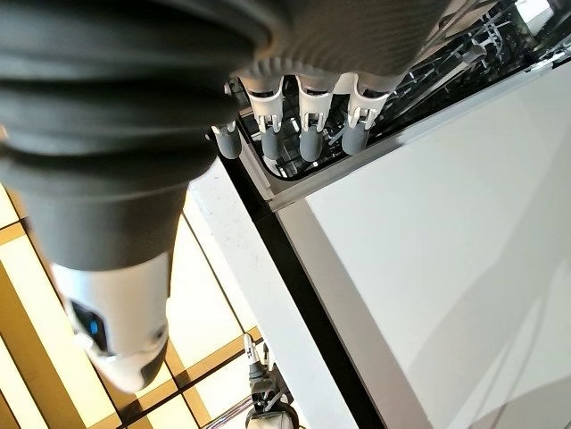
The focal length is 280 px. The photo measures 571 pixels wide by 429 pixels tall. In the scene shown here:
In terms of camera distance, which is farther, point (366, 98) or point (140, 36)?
point (366, 98)

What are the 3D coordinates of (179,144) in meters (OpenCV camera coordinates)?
(-0.018, -0.017, 0.056)

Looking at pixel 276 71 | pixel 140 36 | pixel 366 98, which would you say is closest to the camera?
pixel 140 36

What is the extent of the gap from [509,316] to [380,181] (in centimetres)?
21.0

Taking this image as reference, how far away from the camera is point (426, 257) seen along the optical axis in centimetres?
29.5

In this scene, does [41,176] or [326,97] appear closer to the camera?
[41,176]

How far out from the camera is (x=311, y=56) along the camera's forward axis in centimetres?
6.8

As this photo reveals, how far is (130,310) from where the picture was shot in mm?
74

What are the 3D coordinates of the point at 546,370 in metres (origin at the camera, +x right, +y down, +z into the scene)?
(0.312, 0.160, 0.322)

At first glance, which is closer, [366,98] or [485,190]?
[366,98]

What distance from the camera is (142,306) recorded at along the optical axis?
75 mm

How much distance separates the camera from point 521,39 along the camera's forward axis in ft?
1.261

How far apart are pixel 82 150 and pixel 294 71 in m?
0.054

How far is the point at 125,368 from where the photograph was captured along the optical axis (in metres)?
0.088

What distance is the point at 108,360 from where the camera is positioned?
83 mm

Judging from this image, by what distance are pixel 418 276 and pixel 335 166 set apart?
146mm

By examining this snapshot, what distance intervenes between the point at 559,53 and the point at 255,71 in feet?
1.739

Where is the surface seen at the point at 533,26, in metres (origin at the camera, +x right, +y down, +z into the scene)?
(0.364, -0.283, 0.388)

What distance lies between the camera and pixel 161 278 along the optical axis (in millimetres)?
75

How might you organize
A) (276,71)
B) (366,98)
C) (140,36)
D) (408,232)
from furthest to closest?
(408,232) → (366,98) → (276,71) → (140,36)

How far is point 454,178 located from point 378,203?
0.319ft

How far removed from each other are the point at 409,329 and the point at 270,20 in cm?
30.2

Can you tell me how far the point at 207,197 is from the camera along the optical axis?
0.235 meters
